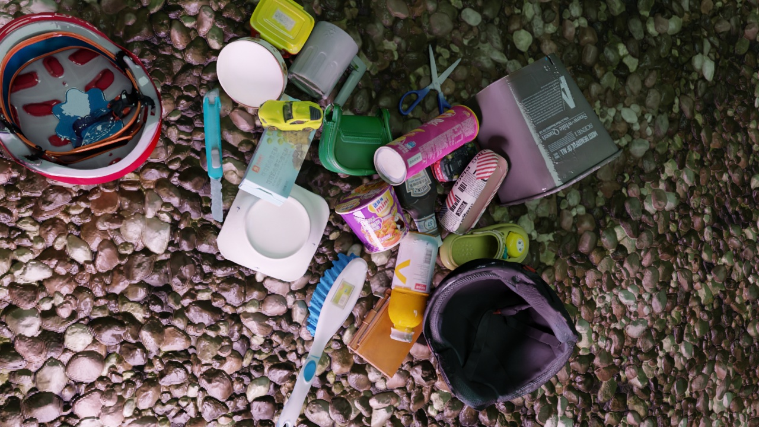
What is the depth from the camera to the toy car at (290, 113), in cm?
86.9
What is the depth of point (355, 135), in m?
0.900
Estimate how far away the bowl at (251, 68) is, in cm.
88.4
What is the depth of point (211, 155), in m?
0.887
